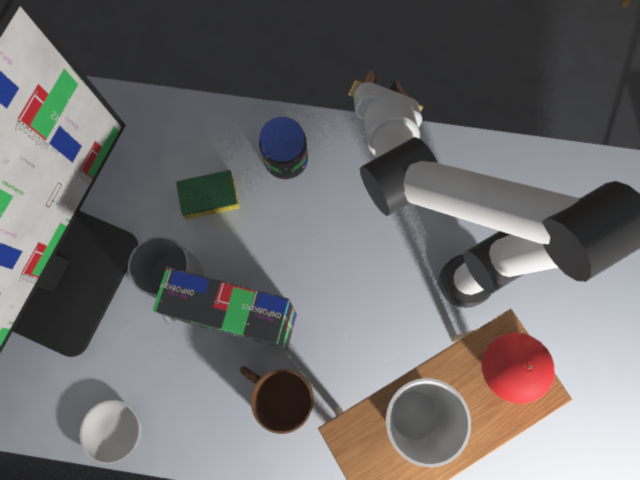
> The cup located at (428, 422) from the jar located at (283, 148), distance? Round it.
Approximately 46 cm.
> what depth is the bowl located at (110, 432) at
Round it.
Approximately 86 cm.
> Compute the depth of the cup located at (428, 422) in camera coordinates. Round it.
Approximately 64 cm.
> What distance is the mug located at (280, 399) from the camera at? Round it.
Approximately 87 cm.
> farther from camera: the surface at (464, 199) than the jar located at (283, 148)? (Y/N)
N.
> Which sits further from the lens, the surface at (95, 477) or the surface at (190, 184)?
The surface at (95, 477).
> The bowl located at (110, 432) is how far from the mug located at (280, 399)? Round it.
Approximately 27 cm.
